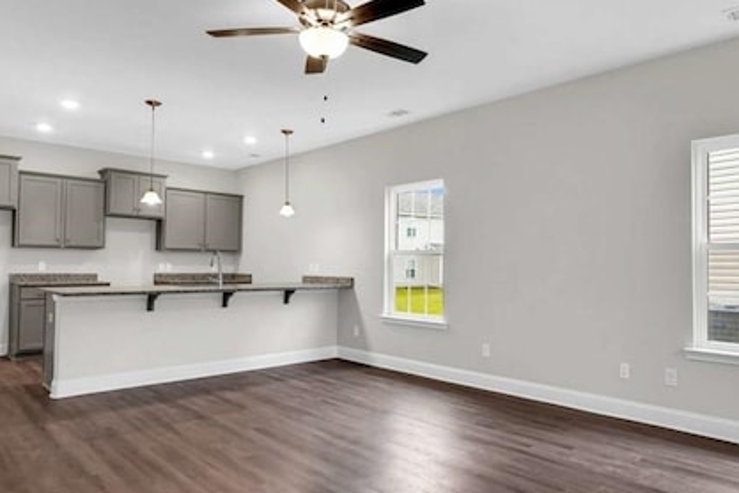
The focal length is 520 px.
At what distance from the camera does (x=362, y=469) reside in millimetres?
3019

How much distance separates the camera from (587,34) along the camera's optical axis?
3.56 m

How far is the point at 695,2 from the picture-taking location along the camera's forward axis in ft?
10.1

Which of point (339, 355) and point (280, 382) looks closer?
point (280, 382)

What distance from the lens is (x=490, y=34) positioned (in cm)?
361

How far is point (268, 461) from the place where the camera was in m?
3.14

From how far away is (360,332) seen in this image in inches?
252

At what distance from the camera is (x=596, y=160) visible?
13.9 ft

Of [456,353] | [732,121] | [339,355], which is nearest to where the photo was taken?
[732,121]

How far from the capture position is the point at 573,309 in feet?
14.1

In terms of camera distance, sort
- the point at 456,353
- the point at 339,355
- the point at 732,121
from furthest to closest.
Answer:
the point at 339,355, the point at 456,353, the point at 732,121

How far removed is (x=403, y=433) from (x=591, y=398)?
167cm

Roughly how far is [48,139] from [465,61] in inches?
225

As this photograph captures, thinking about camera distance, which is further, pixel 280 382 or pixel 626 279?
pixel 280 382

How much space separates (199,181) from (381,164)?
3702 mm

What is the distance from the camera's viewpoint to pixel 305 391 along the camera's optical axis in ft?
16.1

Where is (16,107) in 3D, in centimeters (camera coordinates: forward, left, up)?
(558, 361, 142)

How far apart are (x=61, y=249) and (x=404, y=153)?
193 inches

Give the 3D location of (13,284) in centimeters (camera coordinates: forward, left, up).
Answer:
(673, 448, -50)

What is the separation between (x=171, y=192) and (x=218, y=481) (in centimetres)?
593

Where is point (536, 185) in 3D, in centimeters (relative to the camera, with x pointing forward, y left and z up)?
(464, -152, 55)

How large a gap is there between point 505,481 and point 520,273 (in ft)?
7.48

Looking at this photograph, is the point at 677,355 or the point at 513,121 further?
the point at 513,121
